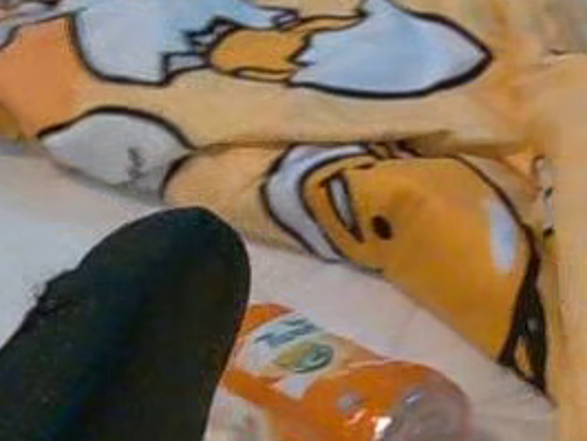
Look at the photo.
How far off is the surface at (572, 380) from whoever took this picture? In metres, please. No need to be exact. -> Its depth is about 0.28 metres.
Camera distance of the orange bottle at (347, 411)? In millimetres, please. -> About 284 millimetres.
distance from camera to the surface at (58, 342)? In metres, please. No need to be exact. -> Approximately 0.07 metres.
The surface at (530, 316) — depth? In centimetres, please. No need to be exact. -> It's roughly 35 centimetres from the lens.
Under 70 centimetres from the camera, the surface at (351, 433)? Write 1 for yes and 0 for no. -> 1
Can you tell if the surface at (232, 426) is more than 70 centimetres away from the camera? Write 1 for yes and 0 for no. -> 0
